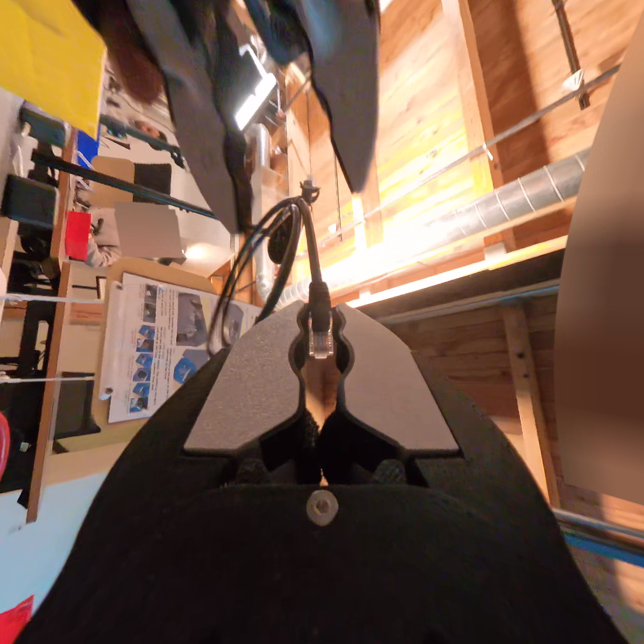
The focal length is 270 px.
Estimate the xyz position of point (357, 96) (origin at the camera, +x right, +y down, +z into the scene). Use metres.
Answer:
(0.013, -0.080, 0.096)

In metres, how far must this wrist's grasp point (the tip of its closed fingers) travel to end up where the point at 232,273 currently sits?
0.259

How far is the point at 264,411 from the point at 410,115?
399.4 cm

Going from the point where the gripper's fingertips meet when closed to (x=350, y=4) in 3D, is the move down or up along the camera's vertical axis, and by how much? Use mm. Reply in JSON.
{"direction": "up", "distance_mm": 95}

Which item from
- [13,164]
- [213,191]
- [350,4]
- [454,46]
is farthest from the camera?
[454,46]

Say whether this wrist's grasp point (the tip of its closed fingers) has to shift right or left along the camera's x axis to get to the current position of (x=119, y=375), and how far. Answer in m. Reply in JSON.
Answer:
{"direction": "left", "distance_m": 0.377}

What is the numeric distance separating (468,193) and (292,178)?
2619mm

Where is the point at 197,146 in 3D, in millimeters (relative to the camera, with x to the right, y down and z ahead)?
(-52, -73, 113)

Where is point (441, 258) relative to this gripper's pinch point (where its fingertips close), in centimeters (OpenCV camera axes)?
(119.6, -62.4, 255.6)

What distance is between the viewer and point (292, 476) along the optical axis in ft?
0.380

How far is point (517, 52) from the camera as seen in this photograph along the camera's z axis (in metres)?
2.335

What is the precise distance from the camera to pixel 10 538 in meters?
2.996

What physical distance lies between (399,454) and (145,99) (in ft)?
0.497

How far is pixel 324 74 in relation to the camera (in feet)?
0.316

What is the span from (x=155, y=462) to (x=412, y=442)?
6.0 centimetres

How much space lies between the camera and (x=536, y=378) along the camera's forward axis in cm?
195.4

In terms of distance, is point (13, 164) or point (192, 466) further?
point (13, 164)

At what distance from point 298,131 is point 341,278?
3258 millimetres

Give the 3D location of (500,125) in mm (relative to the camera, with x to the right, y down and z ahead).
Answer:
(1582, -1745, 2397)

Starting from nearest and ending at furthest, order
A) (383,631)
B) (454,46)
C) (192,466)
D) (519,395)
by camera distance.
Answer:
(383,631), (192,466), (519,395), (454,46)

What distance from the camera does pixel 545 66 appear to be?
7.126 feet

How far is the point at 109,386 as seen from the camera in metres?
0.480

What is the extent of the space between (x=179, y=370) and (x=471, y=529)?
2.140 feet

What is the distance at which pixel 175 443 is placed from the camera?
0.065 meters

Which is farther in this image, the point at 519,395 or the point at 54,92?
the point at 519,395

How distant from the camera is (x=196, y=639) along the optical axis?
3.6 centimetres
